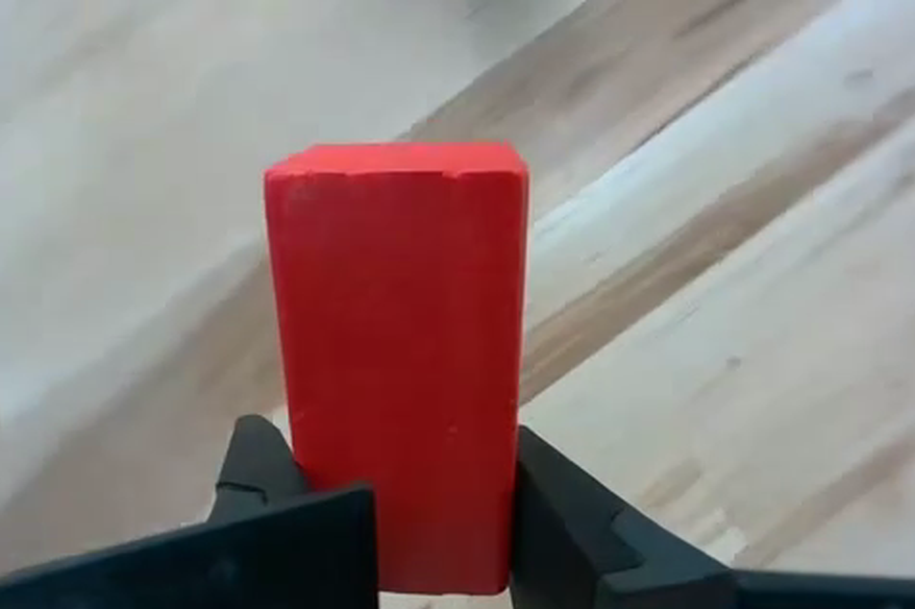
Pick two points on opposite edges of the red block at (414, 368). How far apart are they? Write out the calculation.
Real size ≈ 2.9 cm
Edge pixels: (285, 368), (518, 368)
Size in the image = 518 - 285 = 233 px
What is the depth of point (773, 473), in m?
0.21
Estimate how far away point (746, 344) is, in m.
0.20
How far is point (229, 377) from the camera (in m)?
0.18
